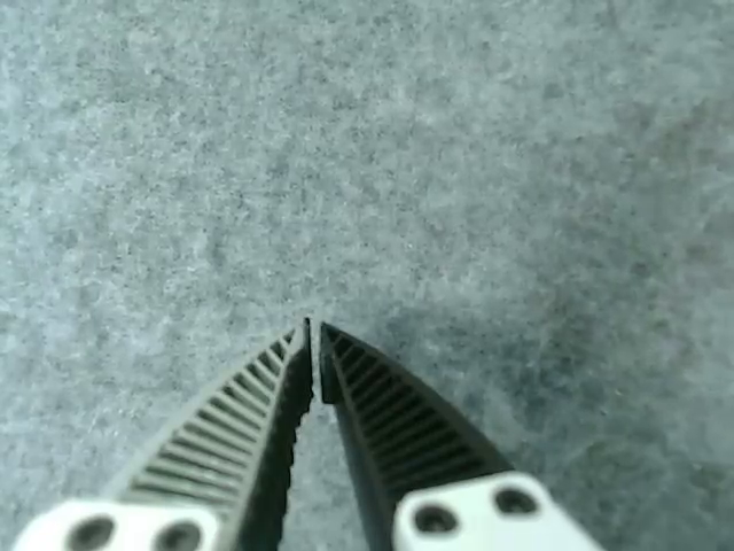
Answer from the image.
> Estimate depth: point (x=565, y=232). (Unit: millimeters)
150 mm
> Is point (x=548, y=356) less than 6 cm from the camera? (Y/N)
N
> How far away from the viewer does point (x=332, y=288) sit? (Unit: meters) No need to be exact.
0.15 m
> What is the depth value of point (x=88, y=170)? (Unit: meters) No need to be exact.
0.17 m
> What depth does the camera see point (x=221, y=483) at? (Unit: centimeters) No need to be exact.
8 cm
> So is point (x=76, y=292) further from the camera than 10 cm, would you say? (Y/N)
Y
